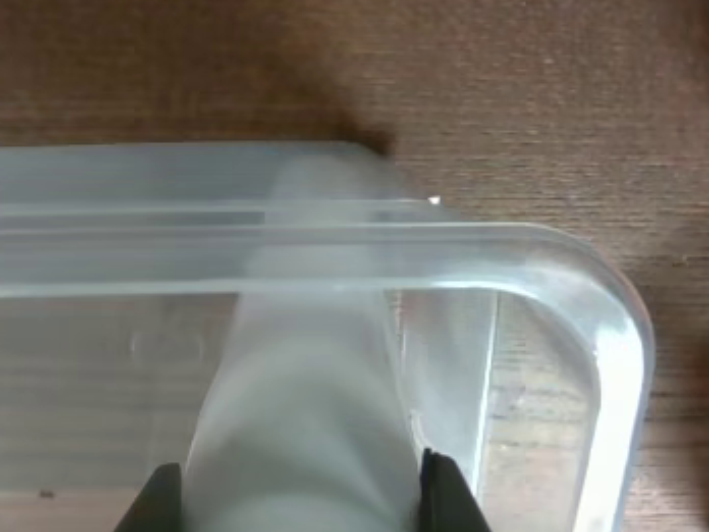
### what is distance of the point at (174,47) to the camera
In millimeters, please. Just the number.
156

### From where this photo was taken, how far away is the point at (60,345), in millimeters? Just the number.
183

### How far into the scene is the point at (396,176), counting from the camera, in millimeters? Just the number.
177

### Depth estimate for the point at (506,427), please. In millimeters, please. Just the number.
213

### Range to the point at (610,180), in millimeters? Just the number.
188

